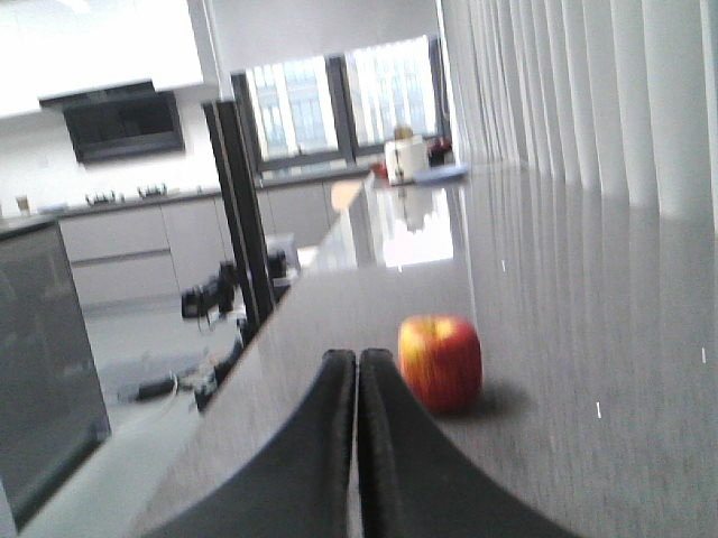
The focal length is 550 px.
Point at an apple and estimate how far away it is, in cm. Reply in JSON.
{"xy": [440, 348], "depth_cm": 42.3}
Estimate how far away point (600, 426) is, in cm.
38.7
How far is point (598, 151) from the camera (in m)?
1.284
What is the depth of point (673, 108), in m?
0.926
